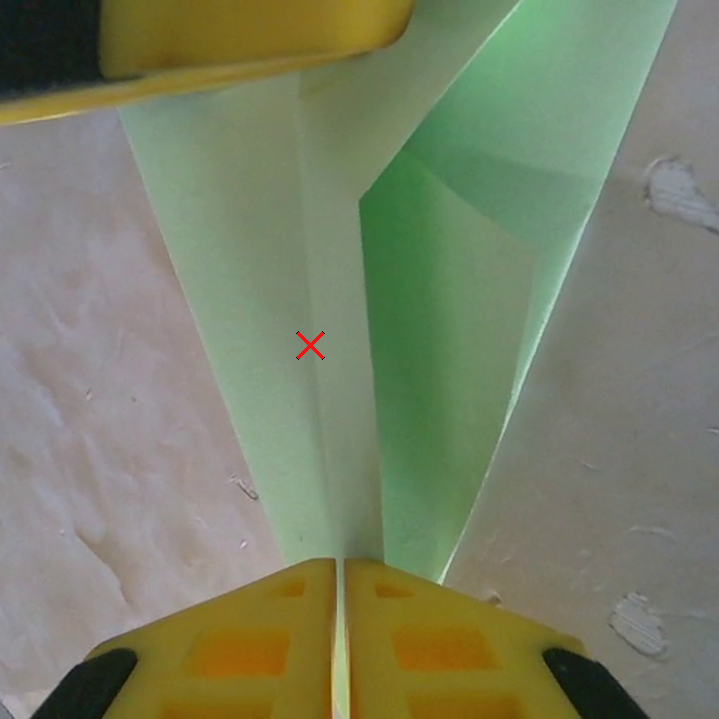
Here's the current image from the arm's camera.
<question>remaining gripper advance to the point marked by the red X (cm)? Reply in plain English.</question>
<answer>Around 2.4cm forward.</answer>
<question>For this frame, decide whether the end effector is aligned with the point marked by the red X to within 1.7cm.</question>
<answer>No.</answer>
